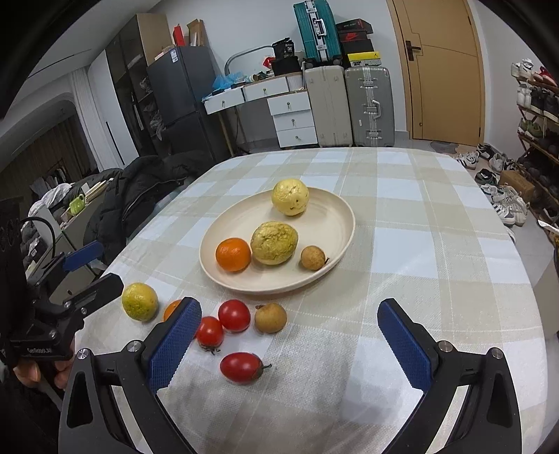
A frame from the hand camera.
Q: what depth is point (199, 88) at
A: 217.6 centimetres
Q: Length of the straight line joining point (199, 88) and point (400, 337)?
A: 323.8 centimetres
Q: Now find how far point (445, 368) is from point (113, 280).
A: 20.3 centimetres
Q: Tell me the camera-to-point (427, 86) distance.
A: 199.4 centimetres
